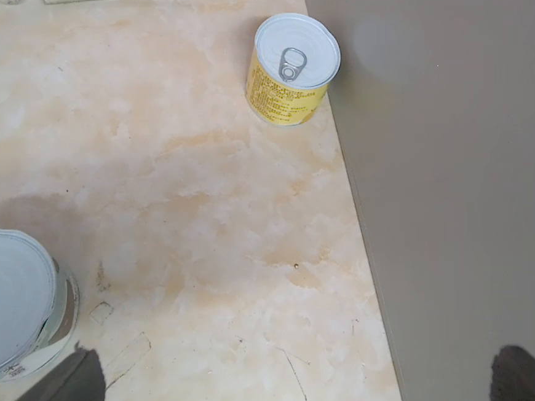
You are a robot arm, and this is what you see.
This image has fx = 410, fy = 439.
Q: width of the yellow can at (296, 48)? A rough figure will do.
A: around 7 cm
